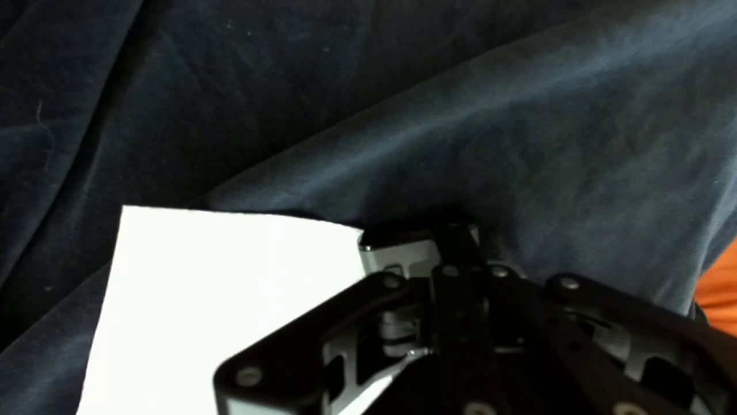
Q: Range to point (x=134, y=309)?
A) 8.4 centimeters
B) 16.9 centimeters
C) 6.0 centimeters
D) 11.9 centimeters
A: B) 16.9 centimeters
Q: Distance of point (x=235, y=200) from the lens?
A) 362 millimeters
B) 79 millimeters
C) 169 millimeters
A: C) 169 millimeters
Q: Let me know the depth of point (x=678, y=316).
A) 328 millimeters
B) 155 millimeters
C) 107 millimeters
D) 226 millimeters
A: C) 107 millimeters
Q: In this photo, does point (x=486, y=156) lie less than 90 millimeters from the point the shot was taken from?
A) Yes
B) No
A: B) No
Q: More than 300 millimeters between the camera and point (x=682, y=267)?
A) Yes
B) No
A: B) No
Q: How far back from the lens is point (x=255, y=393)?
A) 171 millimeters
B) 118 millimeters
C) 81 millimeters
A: C) 81 millimeters
